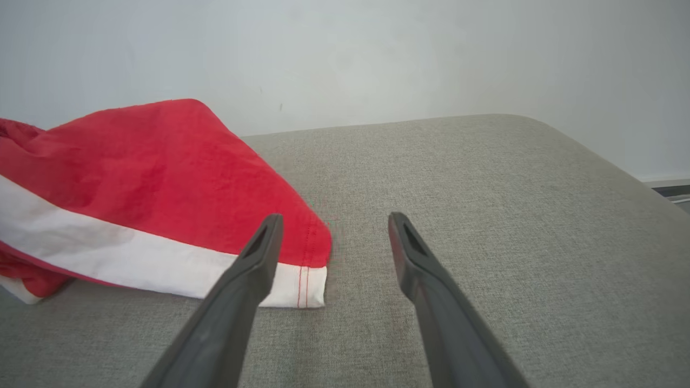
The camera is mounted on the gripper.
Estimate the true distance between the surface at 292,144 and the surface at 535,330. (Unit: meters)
0.322 meters
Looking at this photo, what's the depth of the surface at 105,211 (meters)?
0.181 meters
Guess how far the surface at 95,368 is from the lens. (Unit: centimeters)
14.4 centimeters
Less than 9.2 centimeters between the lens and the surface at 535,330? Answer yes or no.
no
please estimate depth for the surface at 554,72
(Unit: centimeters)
52.1 centimeters
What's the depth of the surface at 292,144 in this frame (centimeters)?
36.8 centimeters
